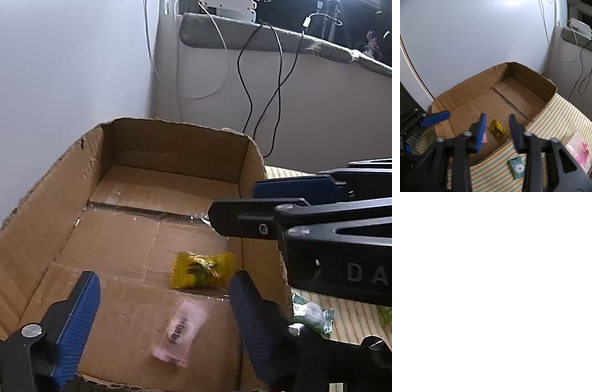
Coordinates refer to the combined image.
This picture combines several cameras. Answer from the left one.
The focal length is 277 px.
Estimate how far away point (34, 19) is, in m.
0.146
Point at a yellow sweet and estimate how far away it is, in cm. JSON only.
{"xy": [203, 269], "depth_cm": 19.8}
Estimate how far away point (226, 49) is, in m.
0.535
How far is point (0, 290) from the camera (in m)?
0.147
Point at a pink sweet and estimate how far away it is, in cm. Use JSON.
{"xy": [181, 330], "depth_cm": 16.7}
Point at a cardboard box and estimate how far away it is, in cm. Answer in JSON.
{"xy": [62, 230], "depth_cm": 22.6}
